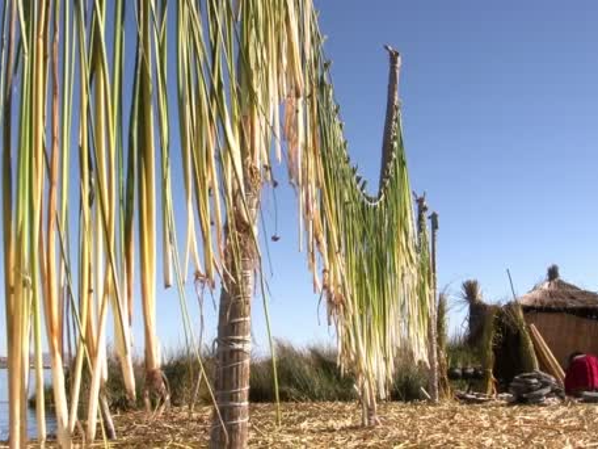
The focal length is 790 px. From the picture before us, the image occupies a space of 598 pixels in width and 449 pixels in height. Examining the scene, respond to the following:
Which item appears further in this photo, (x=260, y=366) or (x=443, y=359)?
(x=260, y=366)

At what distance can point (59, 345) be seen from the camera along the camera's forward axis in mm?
786

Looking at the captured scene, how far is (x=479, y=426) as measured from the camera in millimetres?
5571

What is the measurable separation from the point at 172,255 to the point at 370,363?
129 inches

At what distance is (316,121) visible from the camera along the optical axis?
1849 mm

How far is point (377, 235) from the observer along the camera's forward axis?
4.92m

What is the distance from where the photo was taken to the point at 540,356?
12532mm

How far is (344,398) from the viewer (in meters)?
10.3

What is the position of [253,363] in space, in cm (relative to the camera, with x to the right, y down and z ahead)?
(-67, 204, 1159)

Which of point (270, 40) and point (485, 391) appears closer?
point (270, 40)

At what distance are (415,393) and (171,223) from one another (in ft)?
32.3

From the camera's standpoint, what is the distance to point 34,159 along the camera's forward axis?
0.75 meters

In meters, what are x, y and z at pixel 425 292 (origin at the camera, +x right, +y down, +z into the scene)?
(0.96, 0.51, 5.99)

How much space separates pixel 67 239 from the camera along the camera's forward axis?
799 mm

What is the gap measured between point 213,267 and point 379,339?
11.0 ft

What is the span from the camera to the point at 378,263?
4.68m

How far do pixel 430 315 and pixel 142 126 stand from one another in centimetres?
647

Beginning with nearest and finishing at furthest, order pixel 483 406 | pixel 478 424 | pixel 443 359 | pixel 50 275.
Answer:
pixel 50 275, pixel 478 424, pixel 483 406, pixel 443 359

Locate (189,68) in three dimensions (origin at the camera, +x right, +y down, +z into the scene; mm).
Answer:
(-151, -214, 1077)

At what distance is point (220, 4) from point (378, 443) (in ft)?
12.1

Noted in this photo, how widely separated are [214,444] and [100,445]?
1.49 meters

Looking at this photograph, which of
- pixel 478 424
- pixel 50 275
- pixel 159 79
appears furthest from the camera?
pixel 478 424
